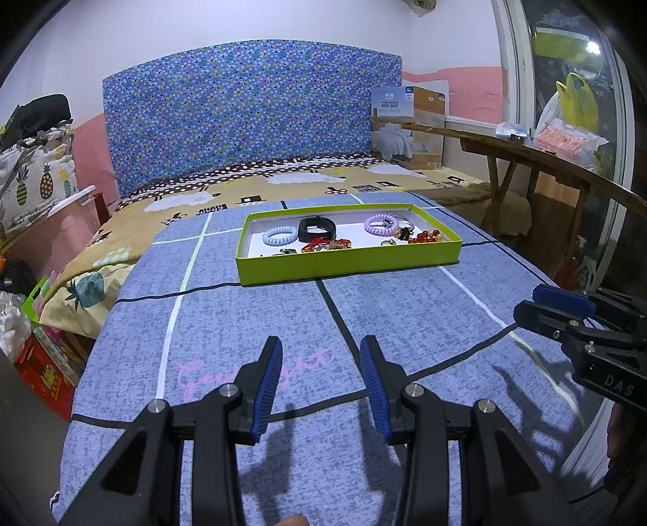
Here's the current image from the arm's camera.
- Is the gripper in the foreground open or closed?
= Open
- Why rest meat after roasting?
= Resting helps the meat hold on to its juices when it is cut.
- As seen in the photo, which lies farther from the camera: point <286, 195> or point <457, 269>?
= point <286, 195>
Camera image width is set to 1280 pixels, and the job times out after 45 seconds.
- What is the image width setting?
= 1280 pixels
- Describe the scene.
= A green-rimmed tray holding several ring-shaped bands and small trinkets sits on a blue checked cloth. Behind it are a yellow patterned sheet, a blue patterned panel and a cardboard box, with a wooden table to the right. Black gripper jaws with blue pads are in the foreground.
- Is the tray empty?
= No, it has several ring-shaped bands and small trinkets in it.
- Would you say point <197, 386> lies more than 100 mm from where the camera is?
= Yes.
- Between point <209, 313> and the shallow lime-green tray @ <348, 263>, how much farther out is the latter? Answer in mm. Roughly is fine. Leave out the unit.
= 42
- Need depth of the blue checked blanket @ <404, 316> from the camera. Answer in mm. Roughly is fine. Leave out the unit.
= 222
